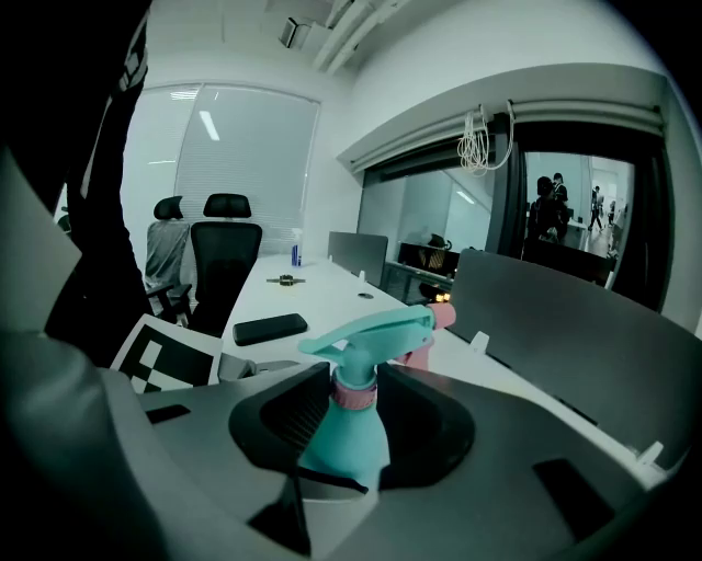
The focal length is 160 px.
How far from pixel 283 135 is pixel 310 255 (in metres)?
1.19

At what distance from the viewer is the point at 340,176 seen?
150.4 cm

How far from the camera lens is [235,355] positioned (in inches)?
10.55

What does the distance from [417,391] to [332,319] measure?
16.46 inches

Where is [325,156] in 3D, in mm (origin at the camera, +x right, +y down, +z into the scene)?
(-257, -1227, 1369)

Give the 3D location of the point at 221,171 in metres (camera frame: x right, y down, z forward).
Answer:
(-1.114, -0.951, 1.038)

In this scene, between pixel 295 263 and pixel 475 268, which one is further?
pixel 295 263

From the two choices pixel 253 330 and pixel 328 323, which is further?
pixel 328 323

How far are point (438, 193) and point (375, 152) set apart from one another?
30.56 inches

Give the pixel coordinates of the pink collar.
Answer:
(354, 396)

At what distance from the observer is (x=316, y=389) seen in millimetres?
83

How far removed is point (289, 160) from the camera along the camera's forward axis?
1.27 m

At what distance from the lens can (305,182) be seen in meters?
1.40

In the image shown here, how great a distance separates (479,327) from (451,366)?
0.452 feet

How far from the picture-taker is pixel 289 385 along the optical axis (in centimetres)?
6.5

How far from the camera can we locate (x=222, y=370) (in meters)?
0.09

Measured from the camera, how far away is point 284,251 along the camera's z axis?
153.0 centimetres

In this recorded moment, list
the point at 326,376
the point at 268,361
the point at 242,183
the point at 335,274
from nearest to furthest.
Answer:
1. the point at 326,376
2. the point at 268,361
3. the point at 335,274
4. the point at 242,183
